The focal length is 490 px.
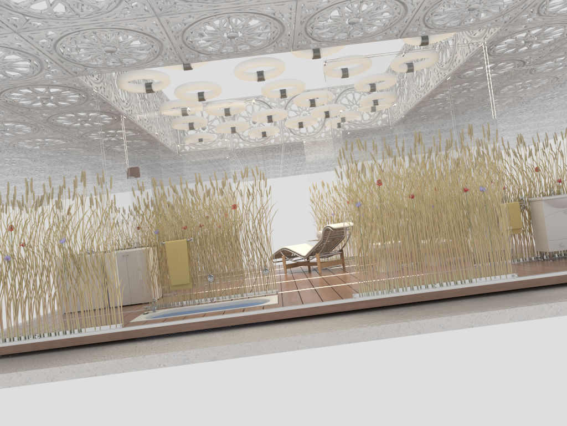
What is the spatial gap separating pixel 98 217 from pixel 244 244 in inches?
77.6

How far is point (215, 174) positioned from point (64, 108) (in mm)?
2016

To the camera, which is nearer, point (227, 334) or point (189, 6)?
point (189, 6)

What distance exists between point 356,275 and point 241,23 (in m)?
2.80

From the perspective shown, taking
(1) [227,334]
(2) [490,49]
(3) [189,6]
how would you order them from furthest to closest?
(2) [490,49] > (1) [227,334] > (3) [189,6]

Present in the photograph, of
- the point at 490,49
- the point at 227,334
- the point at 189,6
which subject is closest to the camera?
the point at 189,6

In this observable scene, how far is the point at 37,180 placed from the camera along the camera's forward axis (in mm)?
5266

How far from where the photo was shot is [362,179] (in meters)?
5.32

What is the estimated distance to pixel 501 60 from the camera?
6878 millimetres

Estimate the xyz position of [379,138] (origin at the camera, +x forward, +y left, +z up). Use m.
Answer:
(5.34, -1.04, 0.80)

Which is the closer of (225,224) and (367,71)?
(367,71)

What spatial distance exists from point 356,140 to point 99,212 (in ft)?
9.44

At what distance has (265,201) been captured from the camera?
21.5ft

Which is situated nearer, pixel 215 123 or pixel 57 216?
pixel 57 216

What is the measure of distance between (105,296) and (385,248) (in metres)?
3.04

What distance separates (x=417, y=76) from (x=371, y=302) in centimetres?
251

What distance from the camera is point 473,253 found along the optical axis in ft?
17.5

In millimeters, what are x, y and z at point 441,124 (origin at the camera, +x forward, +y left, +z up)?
(5358, -1725, 964)

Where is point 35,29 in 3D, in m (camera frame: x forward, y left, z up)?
(4.20, 2.12, 1.57)

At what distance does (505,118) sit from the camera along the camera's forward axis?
664 centimetres

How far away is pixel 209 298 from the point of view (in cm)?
650

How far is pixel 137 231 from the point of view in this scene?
6.51m

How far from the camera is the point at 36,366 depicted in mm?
4656
